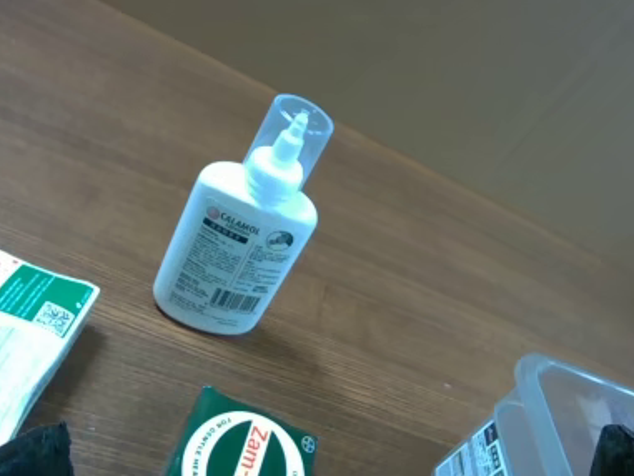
Scanning the photo from top to bottom, do you reach the green packet at pixel 240,466 before the small white bottle at pixel 247,223?
(1) yes
(2) no
-> 2
If you swept your eyes down from the top edge of the picture, which of the small white bottle at pixel 247,223 or the green packet at pixel 240,466 would you come to first?
(1) the green packet
(2) the small white bottle
-> 2
